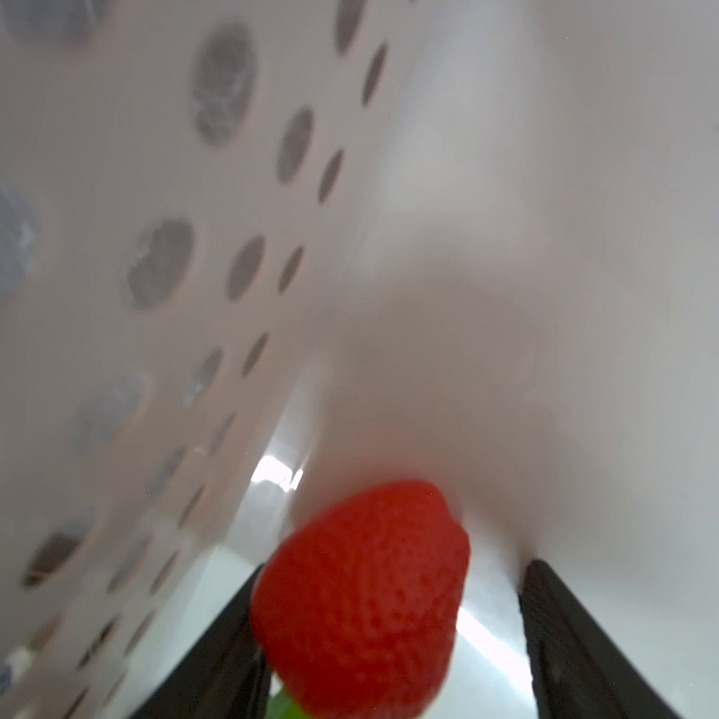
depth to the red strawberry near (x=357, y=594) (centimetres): 7
